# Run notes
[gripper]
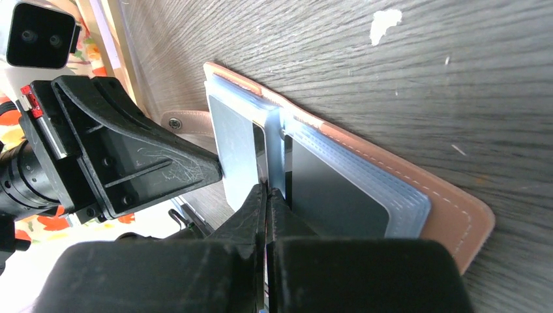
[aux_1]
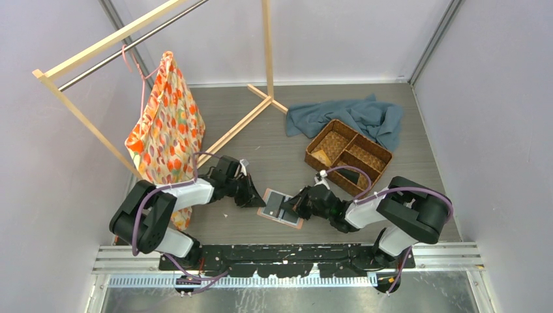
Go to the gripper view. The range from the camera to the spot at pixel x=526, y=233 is 2.5 inches.
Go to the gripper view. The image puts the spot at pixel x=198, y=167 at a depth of 7.3 inches.
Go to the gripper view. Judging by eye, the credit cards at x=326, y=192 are 4.3 inches from the camera.
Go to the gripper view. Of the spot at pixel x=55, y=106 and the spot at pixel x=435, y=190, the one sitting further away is the spot at pixel x=55, y=106.
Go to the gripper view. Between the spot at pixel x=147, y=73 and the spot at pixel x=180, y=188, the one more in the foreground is the spot at pixel x=180, y=188.
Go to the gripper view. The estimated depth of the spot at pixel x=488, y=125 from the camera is 2.4 inches.
